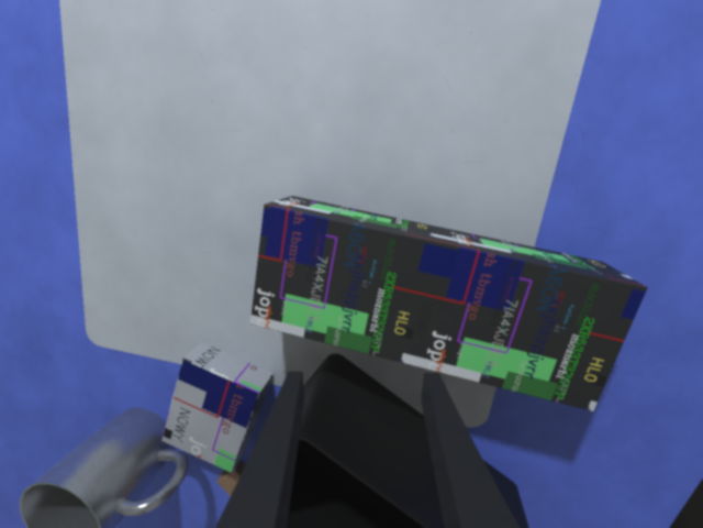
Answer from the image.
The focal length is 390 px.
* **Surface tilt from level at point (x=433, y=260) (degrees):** 0
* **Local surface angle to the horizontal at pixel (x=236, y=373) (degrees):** 90
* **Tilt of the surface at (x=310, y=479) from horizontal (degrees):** 90
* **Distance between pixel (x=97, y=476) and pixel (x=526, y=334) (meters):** 0.348
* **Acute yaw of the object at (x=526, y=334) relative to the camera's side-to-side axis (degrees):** 11
